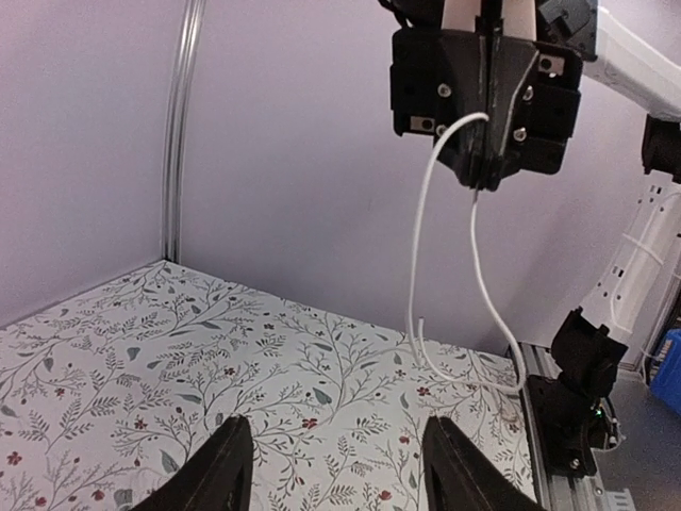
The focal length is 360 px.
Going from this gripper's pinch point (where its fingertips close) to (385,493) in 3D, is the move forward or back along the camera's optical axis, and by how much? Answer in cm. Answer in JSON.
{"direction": "forward", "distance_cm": 18.9}

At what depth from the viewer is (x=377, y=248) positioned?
0.626 meters

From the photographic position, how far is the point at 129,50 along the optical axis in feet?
1.677

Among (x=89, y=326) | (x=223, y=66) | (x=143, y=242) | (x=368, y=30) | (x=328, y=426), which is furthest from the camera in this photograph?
(x=143, y=242)

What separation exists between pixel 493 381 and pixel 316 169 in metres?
0.451

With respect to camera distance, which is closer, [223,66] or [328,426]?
[328,426]

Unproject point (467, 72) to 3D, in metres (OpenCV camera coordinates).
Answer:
(0.052, -0.070, 0.126)

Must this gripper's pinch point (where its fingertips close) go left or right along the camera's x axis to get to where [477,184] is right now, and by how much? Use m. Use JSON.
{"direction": "right", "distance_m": 0.047}

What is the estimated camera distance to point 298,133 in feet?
2.032

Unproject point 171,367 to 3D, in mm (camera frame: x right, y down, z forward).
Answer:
(-205, 146, 404)

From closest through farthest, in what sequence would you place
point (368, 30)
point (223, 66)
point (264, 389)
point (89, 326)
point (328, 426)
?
point (328, 426) → point (264, 389) → point (89, 326) → point (368, 30) → point (223, 66)

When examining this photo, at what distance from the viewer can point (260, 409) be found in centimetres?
37.0

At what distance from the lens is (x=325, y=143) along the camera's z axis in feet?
1.997

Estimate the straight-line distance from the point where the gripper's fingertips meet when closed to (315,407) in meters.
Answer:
0.322

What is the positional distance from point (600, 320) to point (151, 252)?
79.8 cm

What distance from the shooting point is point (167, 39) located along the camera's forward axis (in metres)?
0.587

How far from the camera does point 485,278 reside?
1.925 feet

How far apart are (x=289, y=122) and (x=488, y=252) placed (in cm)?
41.3

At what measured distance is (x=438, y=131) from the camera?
6.64 inches

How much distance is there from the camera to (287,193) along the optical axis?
65.5 cm

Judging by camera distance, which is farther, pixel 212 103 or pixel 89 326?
pixel 212 103

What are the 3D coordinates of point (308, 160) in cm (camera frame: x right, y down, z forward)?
(-5.1, -16.0, 62.7)

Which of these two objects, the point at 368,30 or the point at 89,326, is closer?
the point at 89,326

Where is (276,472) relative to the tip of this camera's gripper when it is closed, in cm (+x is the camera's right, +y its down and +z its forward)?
(-5.7, 15.4, 19.8)

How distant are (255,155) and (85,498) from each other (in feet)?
1.962

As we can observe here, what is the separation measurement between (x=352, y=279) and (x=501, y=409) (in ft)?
1.128

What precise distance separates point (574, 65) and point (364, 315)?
57.2 centimetres
